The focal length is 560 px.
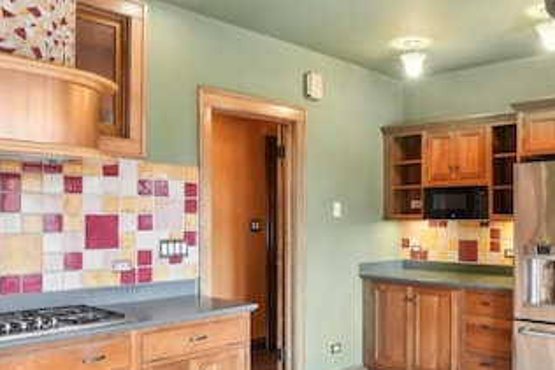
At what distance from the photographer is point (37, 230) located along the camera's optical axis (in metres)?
3.01

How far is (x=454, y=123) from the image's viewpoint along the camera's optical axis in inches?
179

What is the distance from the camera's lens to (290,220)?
4.29m

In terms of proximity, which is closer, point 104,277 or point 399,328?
point 104,277

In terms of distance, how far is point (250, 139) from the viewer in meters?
5.61

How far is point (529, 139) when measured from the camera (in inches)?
147

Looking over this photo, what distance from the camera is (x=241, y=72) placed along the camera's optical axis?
13.1ft

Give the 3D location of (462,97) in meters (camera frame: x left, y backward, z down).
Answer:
(-1.63, -4.76, -0.77)

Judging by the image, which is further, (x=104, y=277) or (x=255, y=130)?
(x=255, y=130)

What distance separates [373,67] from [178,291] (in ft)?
8.42

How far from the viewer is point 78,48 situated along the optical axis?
3133mm

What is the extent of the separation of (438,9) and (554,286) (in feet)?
6.31

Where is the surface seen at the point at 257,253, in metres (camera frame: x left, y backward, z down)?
(0.17, -5.63, 0.69)

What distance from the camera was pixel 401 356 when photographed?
4.43 meters

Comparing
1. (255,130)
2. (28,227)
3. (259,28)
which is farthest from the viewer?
(255,130)

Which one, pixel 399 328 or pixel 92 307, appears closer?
pixel 92 307

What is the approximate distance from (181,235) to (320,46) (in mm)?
1812

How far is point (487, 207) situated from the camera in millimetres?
4283

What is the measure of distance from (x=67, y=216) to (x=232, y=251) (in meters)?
2.46

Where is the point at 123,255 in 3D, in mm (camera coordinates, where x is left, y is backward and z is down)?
(841, -3308, 403)

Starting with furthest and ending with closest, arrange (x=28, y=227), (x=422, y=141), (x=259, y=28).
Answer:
1. (x=422, y=141)
2. (x=259, y=28)
3. (x=28, y=227)

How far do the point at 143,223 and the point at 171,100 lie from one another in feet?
2.55

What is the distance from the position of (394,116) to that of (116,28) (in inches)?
107
